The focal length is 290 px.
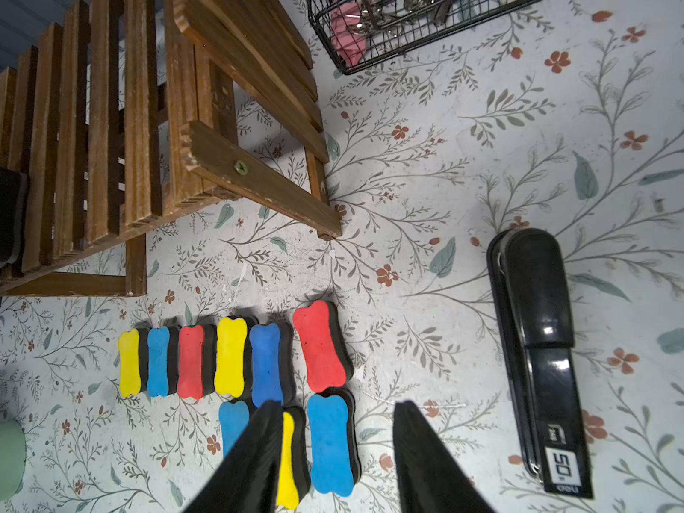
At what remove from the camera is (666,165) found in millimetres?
199

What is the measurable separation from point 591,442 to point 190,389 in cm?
35.0

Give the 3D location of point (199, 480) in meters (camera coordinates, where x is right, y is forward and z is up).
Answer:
(-0.154, 0.315, -0.227)

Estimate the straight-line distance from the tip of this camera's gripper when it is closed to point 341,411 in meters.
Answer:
0.166

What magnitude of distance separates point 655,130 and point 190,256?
1.488 feet

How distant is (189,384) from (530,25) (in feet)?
1.500

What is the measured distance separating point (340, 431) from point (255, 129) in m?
0.318

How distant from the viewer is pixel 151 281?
38.9cm

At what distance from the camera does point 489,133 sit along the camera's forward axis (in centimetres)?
24.5

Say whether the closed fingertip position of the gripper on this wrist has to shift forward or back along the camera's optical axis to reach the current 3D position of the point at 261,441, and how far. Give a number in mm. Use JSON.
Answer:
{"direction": "back", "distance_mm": 21}

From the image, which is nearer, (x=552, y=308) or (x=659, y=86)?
(x=552, y=308)

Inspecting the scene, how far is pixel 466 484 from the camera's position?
0.062m

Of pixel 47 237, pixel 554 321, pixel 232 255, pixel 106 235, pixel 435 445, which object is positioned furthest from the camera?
pixel 232 255

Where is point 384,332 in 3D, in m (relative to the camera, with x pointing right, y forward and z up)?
(0.038, 0.259, -0.063)

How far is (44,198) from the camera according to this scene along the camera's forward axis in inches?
8.77

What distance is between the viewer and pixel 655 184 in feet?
0.655

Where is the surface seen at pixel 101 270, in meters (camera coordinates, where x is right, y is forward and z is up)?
(-0.365, 0.435, -0.020)

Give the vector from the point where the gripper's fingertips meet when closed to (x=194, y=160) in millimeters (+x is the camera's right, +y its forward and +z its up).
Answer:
(-68, 36, 90)

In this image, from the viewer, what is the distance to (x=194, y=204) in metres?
0.167

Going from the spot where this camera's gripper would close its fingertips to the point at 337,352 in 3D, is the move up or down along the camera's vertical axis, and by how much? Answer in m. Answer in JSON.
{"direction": "down", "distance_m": 0.029}

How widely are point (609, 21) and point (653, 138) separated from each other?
95mm

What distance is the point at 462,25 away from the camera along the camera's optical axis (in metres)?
0.262

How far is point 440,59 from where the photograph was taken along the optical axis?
0.271 meters

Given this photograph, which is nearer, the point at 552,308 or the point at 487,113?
the point at 552,308

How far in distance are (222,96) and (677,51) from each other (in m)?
0.315

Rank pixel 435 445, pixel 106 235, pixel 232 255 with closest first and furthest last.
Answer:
pixel 435 445
pixel 106 235
pixel 232 255

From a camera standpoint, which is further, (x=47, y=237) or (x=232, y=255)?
(x=232, y=255)
